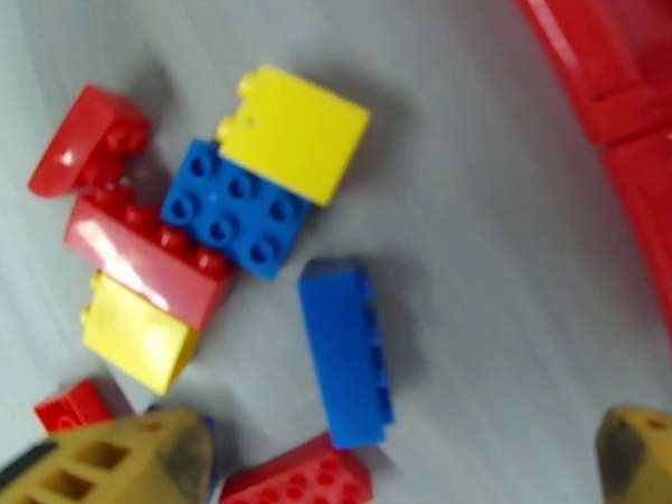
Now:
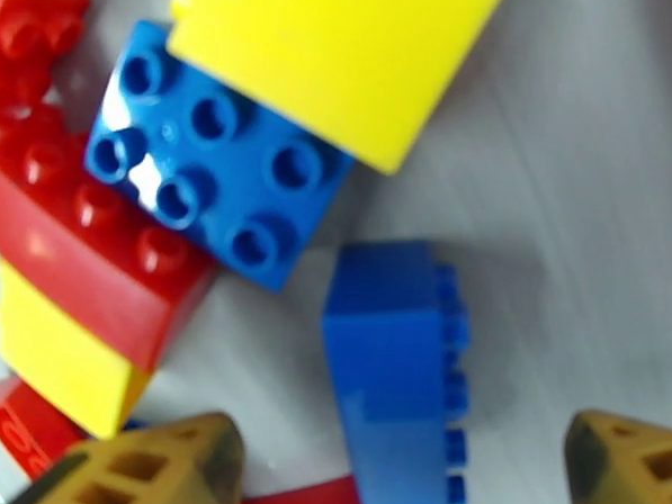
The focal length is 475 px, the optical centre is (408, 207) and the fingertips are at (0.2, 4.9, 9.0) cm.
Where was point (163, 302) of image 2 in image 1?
[212, 282]
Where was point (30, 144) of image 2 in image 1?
[126, 203]
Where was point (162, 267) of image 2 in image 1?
[210, 264]
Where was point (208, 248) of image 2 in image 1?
[236, 256]
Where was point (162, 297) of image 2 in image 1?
[211, 279]
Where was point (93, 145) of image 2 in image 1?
[170, 204]
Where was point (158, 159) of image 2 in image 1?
[208, 211]
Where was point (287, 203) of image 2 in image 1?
[276, 229]
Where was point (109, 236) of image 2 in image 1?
[179, 251]
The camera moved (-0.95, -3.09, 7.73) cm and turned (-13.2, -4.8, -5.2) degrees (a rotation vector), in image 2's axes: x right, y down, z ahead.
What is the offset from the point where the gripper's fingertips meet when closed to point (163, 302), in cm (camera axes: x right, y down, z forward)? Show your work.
Same point in image 1: (212, 282)
Lens distortion: small
Corrected for the turn = (212, 282) rotated by (13.2, 4.8, 5.2) degrees = (257, 156)
Parallax in y = 156 − 302 = -146 px
Pixels from centre = 156 − 207 = -51 px
Depth = (focal length × move down − pixels from centre × move ahead) / parallax = (475 × (-3.09) − (-51) × 7.73) / (-146) = (-1467.75 − (-394.23)) / (-146) = -1073.52 / (-146) = 7.4 cm
Right of the camera ≈ -4.3 cm
Down from the camera ≈ 1.7 cm
From the fingertips = (right, down, depth) − fingertips = (-4.3, 1.7, 7.4) − (0.2, 4.9, 9.0) = (-4.5, -3.2, -1.6) cm
Between the fingers? no
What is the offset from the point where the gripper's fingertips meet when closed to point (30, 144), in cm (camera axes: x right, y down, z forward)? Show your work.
Same point in image 1: (126, 203)
Lens distortion: too large to triangulate
Estimated depth ≈ 7.2 cm
Right of the camera ≈ -7.9 cm
Down from the camera ≈ -1.3 cm
From the fingertips = (right, down, depth) − fingertips = (-7.9, -1.3, 7.2) − (0.2, 4.9, 9.0) = (-8.1, -6.2, -1.8) cm
Between the fingers? no
